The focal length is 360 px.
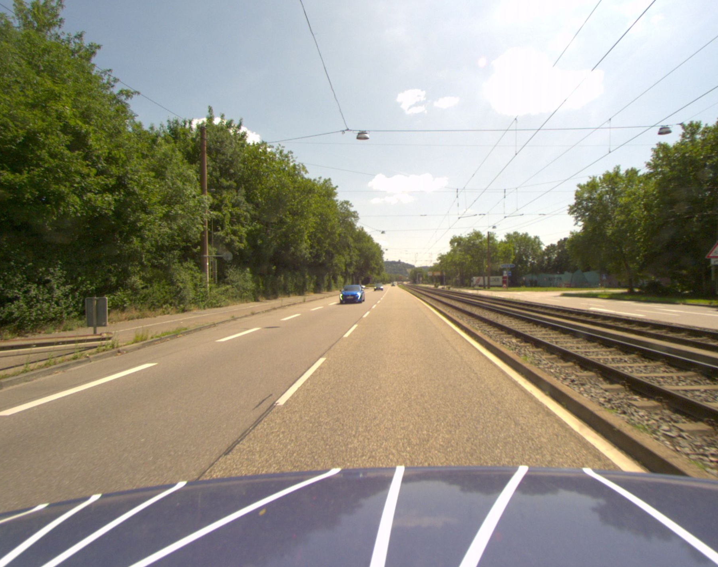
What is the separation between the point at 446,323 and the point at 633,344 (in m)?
6.71

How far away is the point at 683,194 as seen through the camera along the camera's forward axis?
2968 cm

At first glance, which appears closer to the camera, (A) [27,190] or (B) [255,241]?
(A) [27,190]

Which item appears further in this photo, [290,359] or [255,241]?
[255,241]

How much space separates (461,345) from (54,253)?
13.9 m

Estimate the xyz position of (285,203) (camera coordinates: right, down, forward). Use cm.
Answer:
(-628, -717, 3356)

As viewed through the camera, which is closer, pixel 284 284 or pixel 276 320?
pixel 276 320

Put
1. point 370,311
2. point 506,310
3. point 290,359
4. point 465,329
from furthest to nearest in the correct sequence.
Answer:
point 370,311 → point 506,310 → point 465,329 → point 290,359

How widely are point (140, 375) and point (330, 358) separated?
3736mm

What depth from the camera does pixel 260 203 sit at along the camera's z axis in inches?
1410

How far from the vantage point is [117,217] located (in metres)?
15.1

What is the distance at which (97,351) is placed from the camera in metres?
10.0

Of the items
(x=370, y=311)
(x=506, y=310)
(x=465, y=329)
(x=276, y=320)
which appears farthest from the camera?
(x=370, y=311)

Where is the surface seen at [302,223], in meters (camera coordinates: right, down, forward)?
(-5.63, -6.17, 38.95)

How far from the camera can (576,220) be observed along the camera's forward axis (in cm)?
4242

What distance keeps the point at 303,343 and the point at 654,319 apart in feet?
44.5

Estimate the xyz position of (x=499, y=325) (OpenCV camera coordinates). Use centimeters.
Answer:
(496, 148, 1218)

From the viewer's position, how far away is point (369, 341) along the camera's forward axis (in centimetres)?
1033

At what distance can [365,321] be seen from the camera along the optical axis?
15536mm

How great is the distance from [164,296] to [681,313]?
1003 inches

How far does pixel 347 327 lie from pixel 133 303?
10.1m

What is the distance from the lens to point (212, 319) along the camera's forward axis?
706 inches

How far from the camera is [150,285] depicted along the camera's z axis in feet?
60.8
